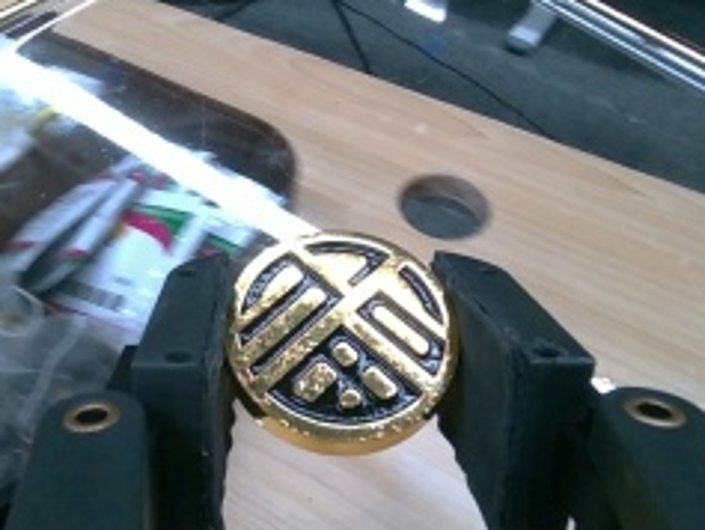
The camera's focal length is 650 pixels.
Q1. How much distance separates the camera from the spot at (480, 200)? No need to be exact.
A1. 37 cm

Q2. depth of the round gold-and-black knob near (340, 340)
No need to be exact.
A2. 9 cm

Q3. How much more remote from the camera is the spot at (191, 206) than the spot at (7, 427)? No need to be exact.
A3. 7 cm

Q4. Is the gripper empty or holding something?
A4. The gripper is holding a round object between its fingers.

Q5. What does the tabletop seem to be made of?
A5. The tabletop seems to be made of light wood or a wood-look laminate.

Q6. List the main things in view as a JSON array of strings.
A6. ["round gold-and-black object", "black gripper fingers", "light wooden tabletop", "round hole in tabletop", "clear plastic", "dark cable"]

Q7. For this image, is the camera closer to the spot at (641, 433) or not, when compared with the spot at (400, 501)?
A7. Yes

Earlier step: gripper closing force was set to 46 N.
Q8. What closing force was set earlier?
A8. 46 N

